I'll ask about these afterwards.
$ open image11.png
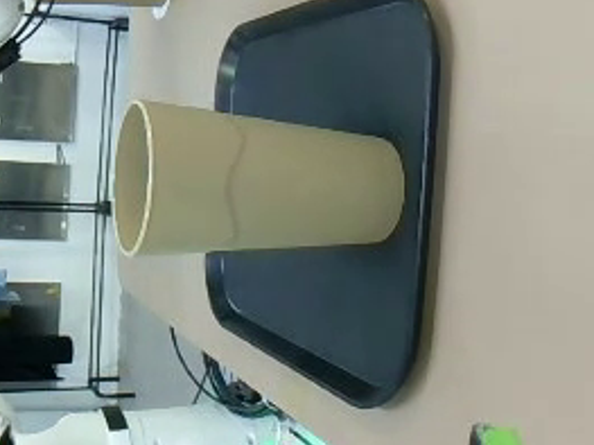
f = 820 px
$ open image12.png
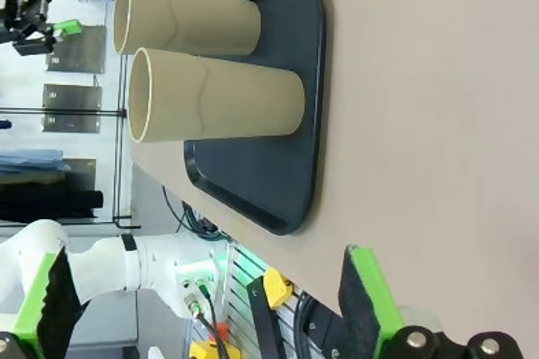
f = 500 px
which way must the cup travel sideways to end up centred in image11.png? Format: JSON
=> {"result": "right"}
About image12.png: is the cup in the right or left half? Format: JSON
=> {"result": "left"}
